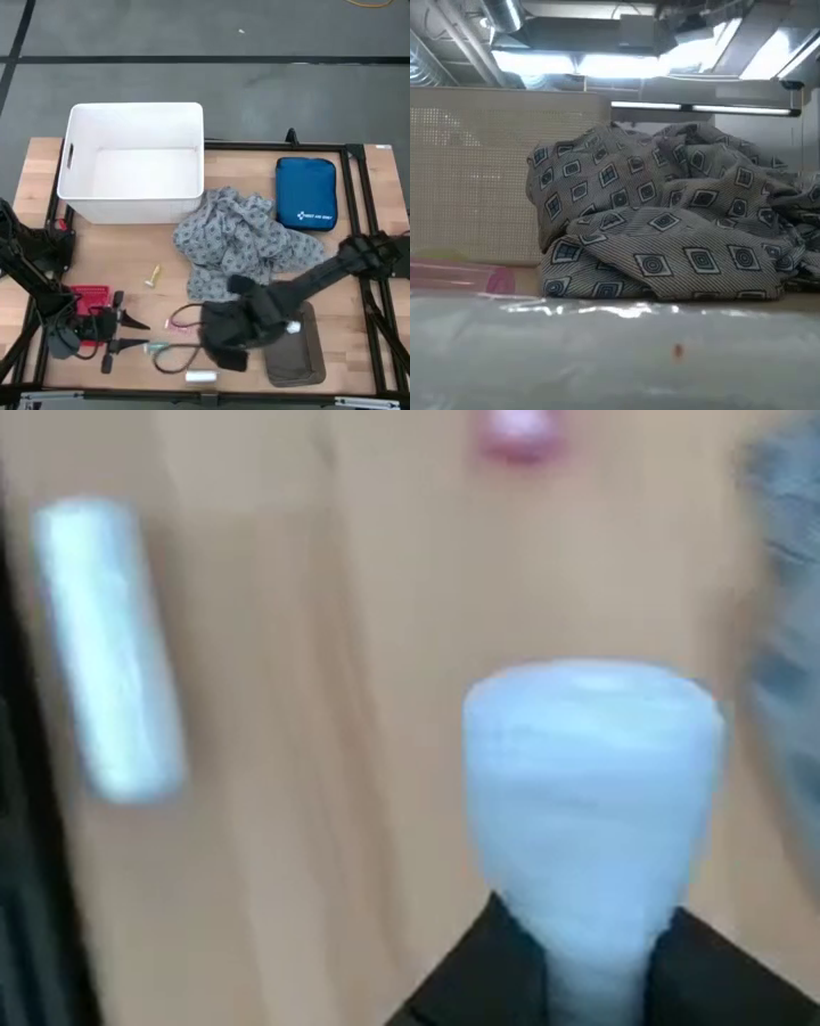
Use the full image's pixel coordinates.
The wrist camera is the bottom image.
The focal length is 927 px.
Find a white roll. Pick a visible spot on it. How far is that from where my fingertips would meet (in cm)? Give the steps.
Where the fingertips would meet: at (592, 935), depth ≈ 10.9 cm
White roll: at (112, 639), depth ≈ 22.8 cm
Ahead = object depth − fingertip depth = 22.8 − 10.9 = 11.9 cm
Right of the fingertips ≈ -10.7 cm
Down from the fingertips ≈ -5.2 cm
Distance = √(ahead² + right² + down²) = √(11.9² + (-10.7)² + (-5.2)²) = 16.8 cm
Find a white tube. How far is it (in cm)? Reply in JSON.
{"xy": [590, 781], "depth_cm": 8.9}
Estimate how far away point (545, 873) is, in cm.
9.0
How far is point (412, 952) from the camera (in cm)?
27.0
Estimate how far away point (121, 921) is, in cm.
27.1
